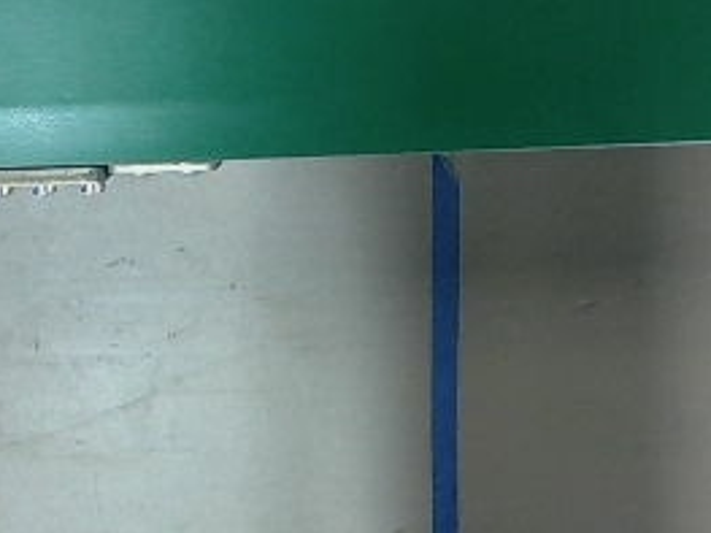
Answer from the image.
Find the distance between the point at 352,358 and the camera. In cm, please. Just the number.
46.5
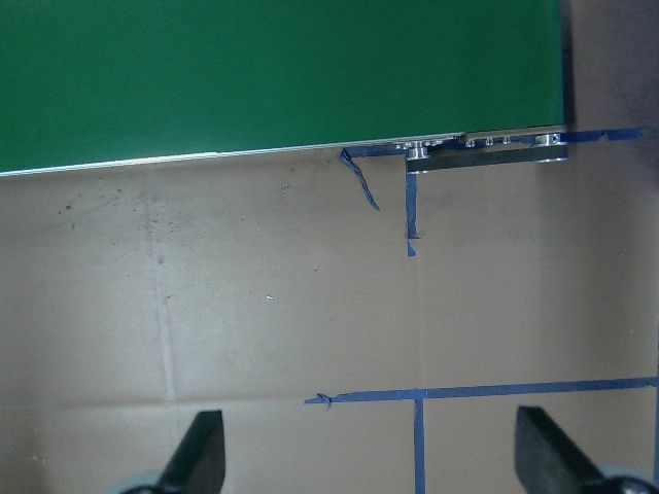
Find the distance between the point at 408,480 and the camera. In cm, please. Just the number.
48.5
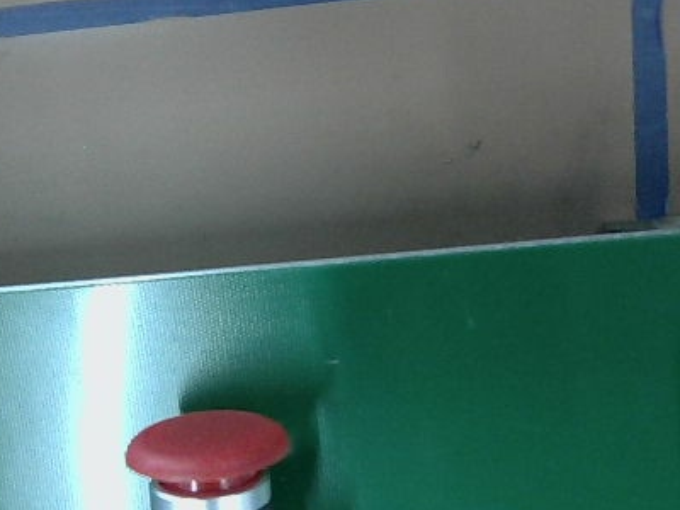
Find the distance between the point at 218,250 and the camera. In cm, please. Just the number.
27.6
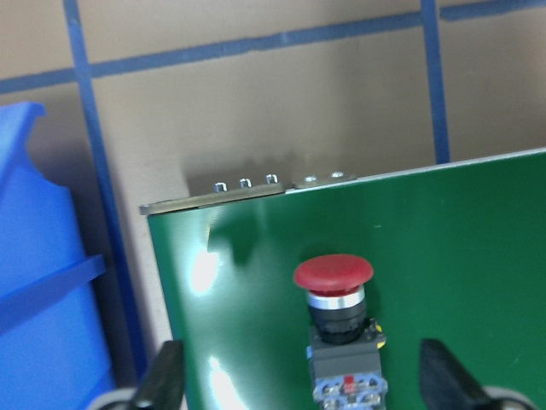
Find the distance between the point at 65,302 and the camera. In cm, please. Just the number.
24.7
